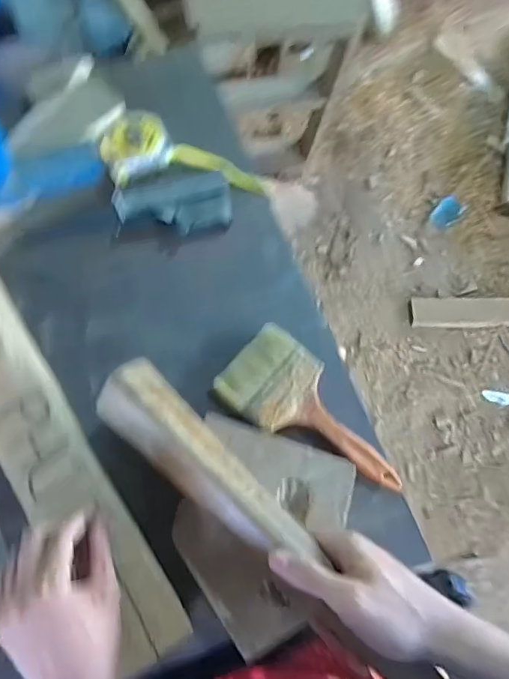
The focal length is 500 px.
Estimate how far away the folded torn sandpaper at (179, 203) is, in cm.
55.1
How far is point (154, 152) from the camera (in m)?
0.547
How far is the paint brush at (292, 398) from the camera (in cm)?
48.3
